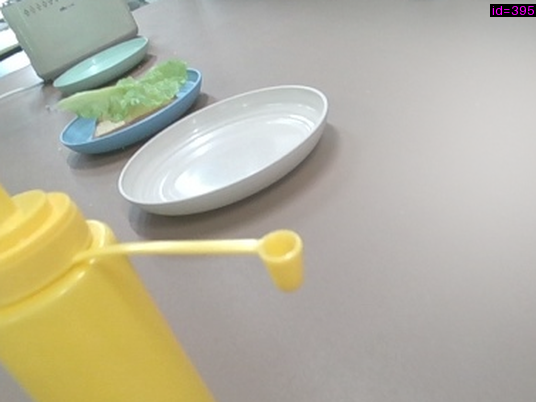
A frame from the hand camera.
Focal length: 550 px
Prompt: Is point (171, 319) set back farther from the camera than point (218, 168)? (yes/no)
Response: No

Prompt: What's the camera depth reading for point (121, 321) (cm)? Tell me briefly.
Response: Somewhere near 14.7 cm.

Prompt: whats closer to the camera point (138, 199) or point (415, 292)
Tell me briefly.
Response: It looks like point (415, 292) is nearer.

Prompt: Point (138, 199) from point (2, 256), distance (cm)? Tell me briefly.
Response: They're about 34.2 cm apart.

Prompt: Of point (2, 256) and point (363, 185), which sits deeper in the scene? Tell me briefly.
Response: Looks like point (363, 185).

